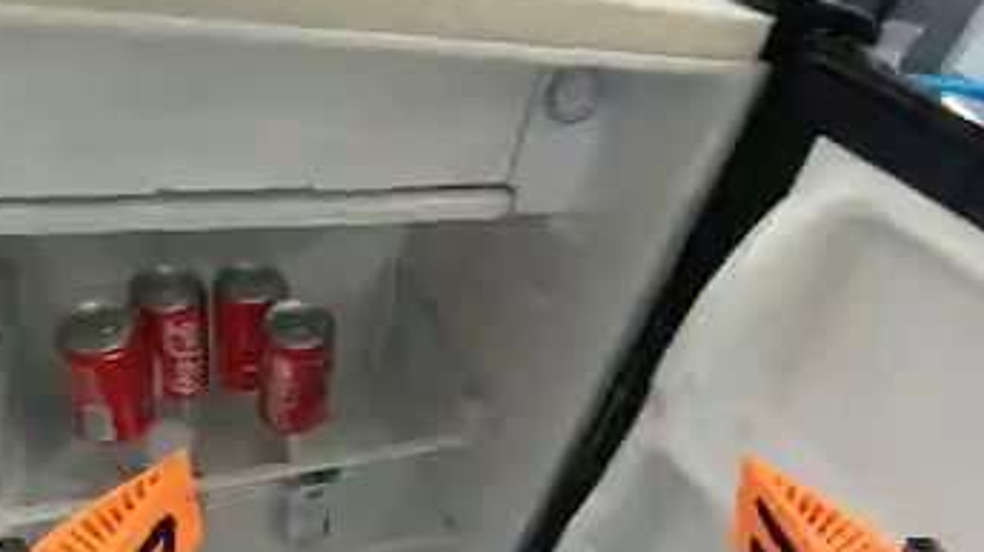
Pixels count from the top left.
What is the depth value of the door-rack can at pixel (104,353) in centimeters? Number only.
Answer:
46.9
What's the distance to the red can at pixel (250,290) from the camera position in centimeters? Number only.
Answer:
54.3
Okay, and how long is the door-rack can at pixel (104,353) in centimeters? Number only.
Answer:
10.5
